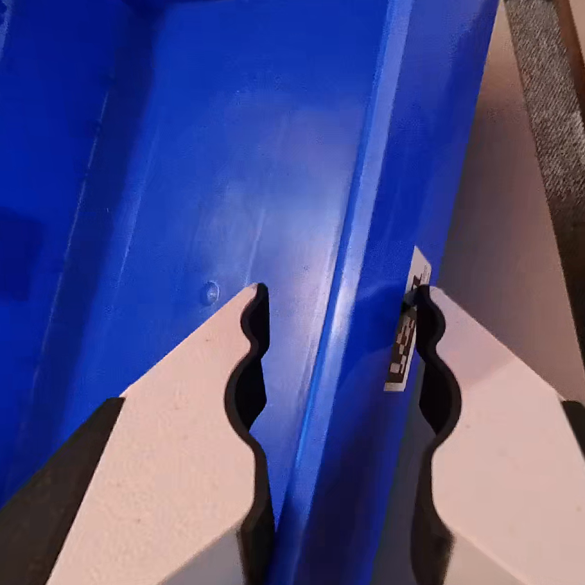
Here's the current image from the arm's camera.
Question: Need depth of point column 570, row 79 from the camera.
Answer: ~21.3 cm

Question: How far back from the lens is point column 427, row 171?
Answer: ~12.8 cm

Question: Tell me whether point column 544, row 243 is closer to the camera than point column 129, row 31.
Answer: yes

